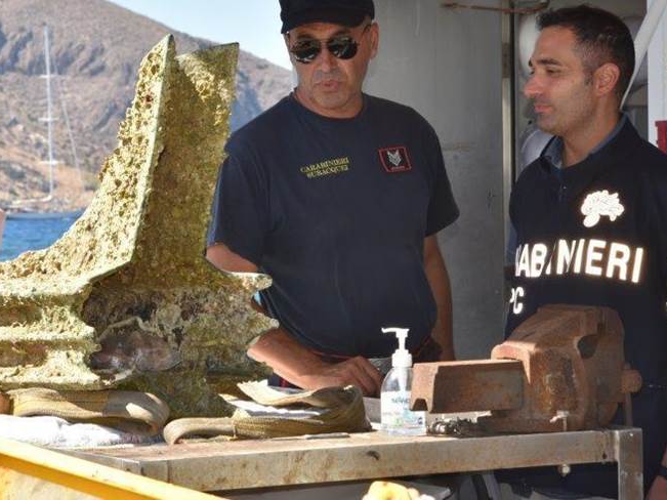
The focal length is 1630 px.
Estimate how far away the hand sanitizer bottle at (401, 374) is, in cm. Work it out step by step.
Edges: (403, 328), (403, 435)
Physical size: about 22.2 cm
Size in the image = 435 - 328 = 107 px
Distance from the camera = focal length * physical size / size in the image = 1630 * 22.2 / 107 = 338.2 cm
